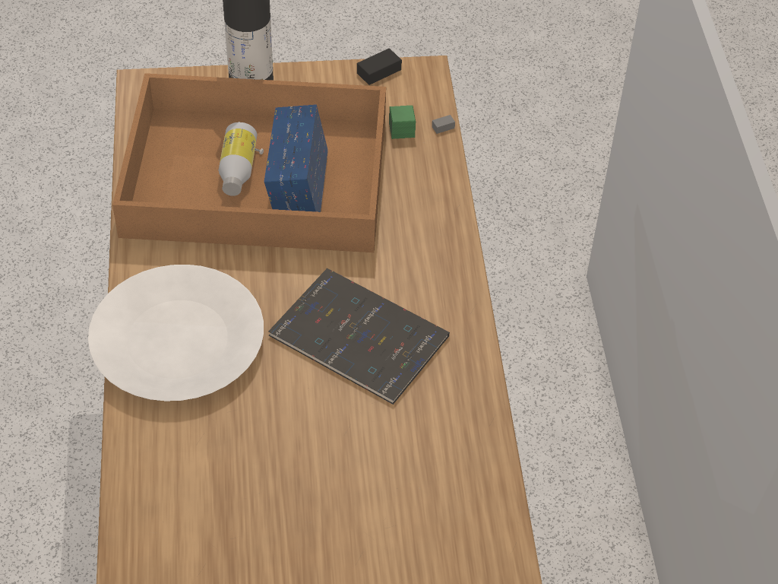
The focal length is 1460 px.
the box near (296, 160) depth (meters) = 2.24
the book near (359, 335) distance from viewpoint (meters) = 2.15
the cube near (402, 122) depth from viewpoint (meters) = 2.40
